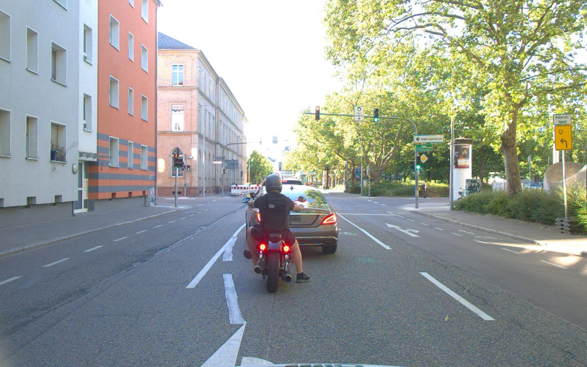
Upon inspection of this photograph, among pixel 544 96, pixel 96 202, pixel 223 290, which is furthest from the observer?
pixel 544 96

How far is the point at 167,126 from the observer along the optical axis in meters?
48.1

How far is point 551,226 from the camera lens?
1662 cm

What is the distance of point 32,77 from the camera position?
16.1 metres

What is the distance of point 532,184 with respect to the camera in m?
18.9

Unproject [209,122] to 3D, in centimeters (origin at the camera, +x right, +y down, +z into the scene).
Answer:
(-1017, -636, 5656)

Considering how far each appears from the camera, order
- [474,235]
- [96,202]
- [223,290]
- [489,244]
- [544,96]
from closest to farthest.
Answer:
[223,290] < [489,244] < [474,235] < [96,202] < [544,96]

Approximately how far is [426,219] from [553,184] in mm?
5800

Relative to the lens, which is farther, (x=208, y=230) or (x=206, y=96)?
(x=206, y=96)

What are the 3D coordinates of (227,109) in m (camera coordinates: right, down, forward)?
(-10.05, -9.50, 69.57)

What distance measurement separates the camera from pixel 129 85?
2595 cm

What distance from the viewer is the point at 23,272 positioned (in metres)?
8.64

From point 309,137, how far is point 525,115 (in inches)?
2194

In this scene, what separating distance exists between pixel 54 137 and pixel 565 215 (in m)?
17.8

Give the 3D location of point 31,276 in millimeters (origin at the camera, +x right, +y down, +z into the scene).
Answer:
(-4519, 1537, 8352)

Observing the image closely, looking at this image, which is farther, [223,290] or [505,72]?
[505,72]

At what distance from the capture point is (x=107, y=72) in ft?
75.0

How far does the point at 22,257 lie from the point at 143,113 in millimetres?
20022

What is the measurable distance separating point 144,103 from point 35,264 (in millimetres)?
21204

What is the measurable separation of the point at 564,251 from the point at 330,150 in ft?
200

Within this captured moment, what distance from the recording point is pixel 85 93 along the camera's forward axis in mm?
20523

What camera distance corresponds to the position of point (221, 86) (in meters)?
62.9

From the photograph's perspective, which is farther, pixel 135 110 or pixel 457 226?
pixel 135 110
